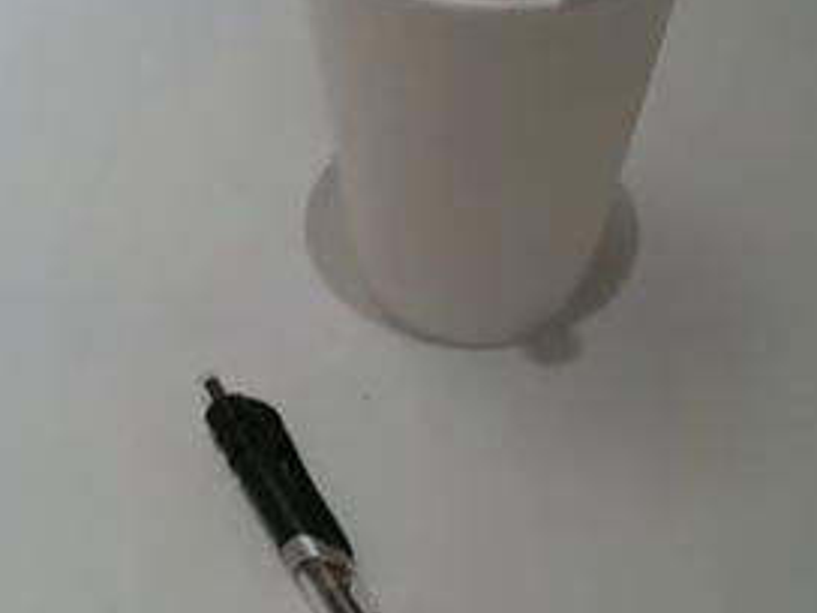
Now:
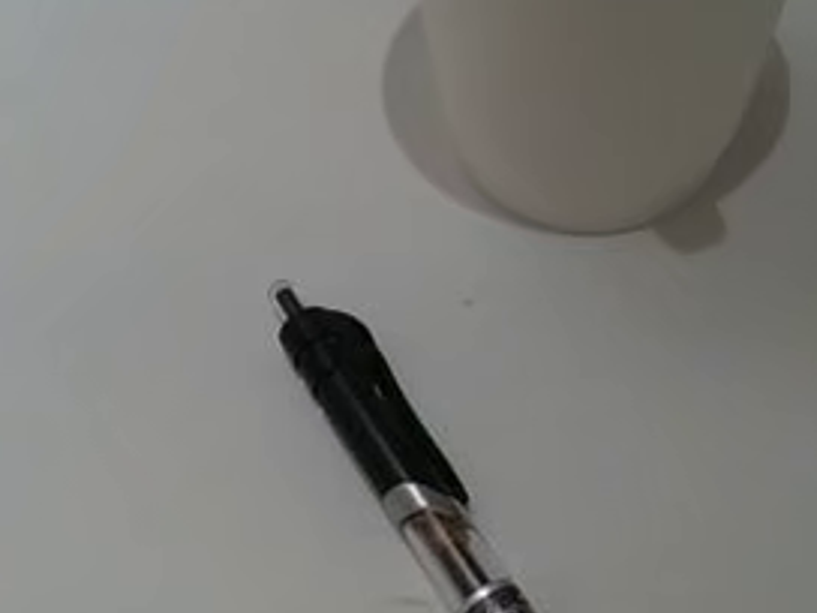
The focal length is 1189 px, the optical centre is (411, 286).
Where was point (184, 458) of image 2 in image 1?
[120, 516]
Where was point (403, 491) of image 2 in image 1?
[299, 542]
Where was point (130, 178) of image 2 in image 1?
[85, 286]
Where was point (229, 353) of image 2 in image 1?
[162, 432]
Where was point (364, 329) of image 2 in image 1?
[276, 413]
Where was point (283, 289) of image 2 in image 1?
[210, 379]
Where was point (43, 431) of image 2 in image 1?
[0, 490]
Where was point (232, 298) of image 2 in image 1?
[167, 388]
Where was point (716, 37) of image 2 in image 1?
[562, 191]
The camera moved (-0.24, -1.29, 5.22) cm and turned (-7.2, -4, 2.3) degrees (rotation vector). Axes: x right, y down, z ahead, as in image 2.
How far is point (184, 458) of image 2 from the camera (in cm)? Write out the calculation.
Same point in image 1: (120, 516)
Lens distortion: small
Without the rotation = (120, 516) rotated by (7.2, 4, -2.3) degrees = (217, 371)
Shift in y = 371 − 458 = -87 px
Pixels from centre = 371 − 286 = 85 px
Depth = (focal length × move down − pixels from centre × move ahead) ÷ shift = (1189 × (-1.29) − 85 × 5.22) ÷ (-87) = (-1533.81 − 443.7) ÷ (-87) = -1977.51 ÷ (-87) = 22.7 cm
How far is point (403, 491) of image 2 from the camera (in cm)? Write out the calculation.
Same point in image 1: (299, 542)
Lens distortion: small
Without the rotation = (299, 542) rotated by (7.2, 4, -2.3) degrees = (391, 391)
Shift in y = 391 − 491 = -100 px
Pixels from centre = 391 − 286 = 105 px
Depth = (focal length × move down − pixels from centre × move ahead) ÷ shift = (1189 × (-1.29) − 105 × 5.22) ÷ (-100) = (-1533.81 − 548.1) ÷ (-100) = -2081.91 ÷ (-100) = 20.8 cm
